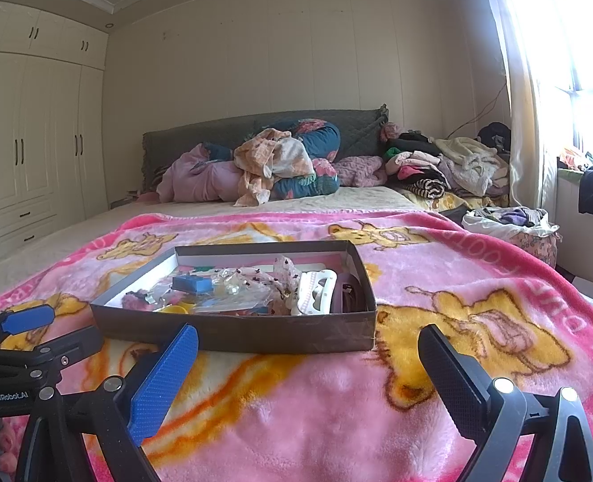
- depth to the spot at (397,438): 12.9 cm
- camera-nearest of the spot at (392,476) and the spot at (188,309): The spot at (392,476)
- estimated depth of the spot at (414,252): 45.8 cm
- the spot at (306,107) distance from viewpoint: 214.8 cm
